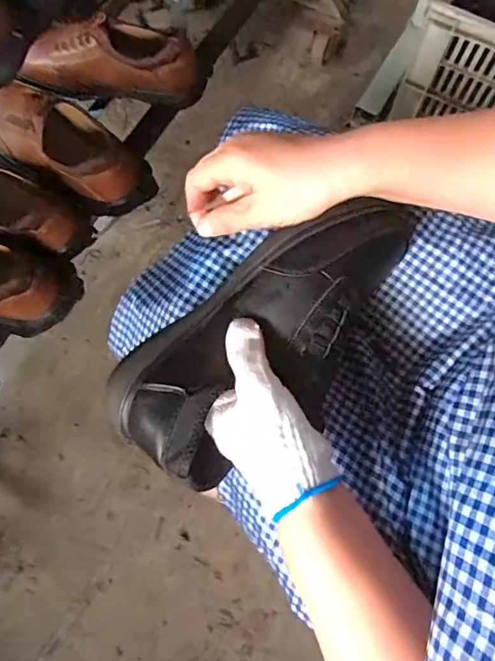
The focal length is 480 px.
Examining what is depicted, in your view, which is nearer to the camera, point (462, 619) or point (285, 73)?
point (462, 619)

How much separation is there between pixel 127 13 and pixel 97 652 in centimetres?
132.3

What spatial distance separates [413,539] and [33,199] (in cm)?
57.5

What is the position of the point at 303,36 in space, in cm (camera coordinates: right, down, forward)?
(12.5, -65.3, 101.9)

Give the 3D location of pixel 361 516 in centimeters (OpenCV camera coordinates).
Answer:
(7.7, 12.4, 32.5)

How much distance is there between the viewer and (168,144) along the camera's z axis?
1026mm

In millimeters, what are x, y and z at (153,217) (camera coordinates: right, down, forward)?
(-191, -233, 986)

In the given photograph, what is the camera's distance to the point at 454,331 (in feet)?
1.43

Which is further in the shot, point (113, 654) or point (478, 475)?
point (113, 654)

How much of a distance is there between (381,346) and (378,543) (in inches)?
7.43

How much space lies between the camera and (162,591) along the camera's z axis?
83.1 centimetres

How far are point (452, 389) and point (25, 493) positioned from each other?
76.5 cm

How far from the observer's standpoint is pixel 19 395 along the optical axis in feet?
2.91

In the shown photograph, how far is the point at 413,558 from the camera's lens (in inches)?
14.21

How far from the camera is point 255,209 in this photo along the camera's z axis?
328 millimetres

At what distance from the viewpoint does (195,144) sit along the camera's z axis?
39.14 inches

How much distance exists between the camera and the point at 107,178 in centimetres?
62.7

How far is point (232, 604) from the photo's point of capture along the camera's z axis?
83.1cm

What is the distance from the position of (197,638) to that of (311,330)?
690 mm

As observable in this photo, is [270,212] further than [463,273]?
No

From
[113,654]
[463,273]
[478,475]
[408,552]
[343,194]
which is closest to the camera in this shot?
[478,475]

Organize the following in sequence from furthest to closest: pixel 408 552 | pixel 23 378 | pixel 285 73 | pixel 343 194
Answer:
pixel 285 73, pixel 23 378, pixel 408 552, pixel 343 194

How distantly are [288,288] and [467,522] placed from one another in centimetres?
19.7
